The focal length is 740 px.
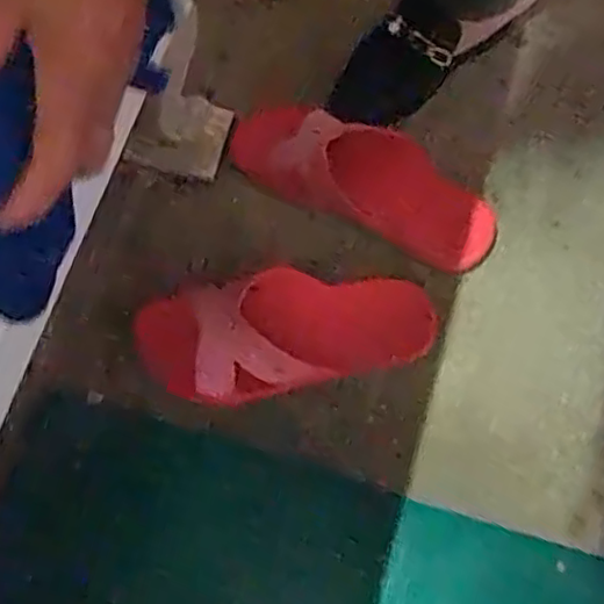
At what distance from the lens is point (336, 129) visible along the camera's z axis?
0.695m

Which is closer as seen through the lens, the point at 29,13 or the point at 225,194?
the point at 29,13

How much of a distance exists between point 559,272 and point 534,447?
0.164 meters

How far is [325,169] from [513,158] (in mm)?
191

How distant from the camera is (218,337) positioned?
0.610 metres

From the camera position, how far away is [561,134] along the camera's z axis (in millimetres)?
759

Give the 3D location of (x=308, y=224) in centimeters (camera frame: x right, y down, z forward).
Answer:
(0.6, -7.2, 68.9)

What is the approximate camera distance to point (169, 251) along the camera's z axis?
0.693 m

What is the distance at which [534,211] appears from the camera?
695mm

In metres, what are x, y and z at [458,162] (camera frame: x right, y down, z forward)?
(0.150, -0.135, 0.713)

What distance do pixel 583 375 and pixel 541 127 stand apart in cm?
27.3

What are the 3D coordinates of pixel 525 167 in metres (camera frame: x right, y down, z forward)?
(0.218, -0.131, 0.723)

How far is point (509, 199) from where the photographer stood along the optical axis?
70.2 cm

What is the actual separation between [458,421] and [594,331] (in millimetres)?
147

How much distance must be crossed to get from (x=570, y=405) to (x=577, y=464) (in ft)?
0.163

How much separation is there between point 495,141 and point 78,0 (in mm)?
531

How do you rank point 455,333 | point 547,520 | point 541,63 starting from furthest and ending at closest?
point 541,63
point 455,333
point 547,520

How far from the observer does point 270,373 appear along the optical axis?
23.52 inches

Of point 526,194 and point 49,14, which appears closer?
point 49,14

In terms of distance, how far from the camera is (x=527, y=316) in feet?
2.164

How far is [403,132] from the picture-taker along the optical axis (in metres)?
0.717

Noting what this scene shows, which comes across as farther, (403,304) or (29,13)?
(403,304)

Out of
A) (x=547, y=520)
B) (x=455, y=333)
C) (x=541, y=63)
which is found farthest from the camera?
(x=541, y=63)
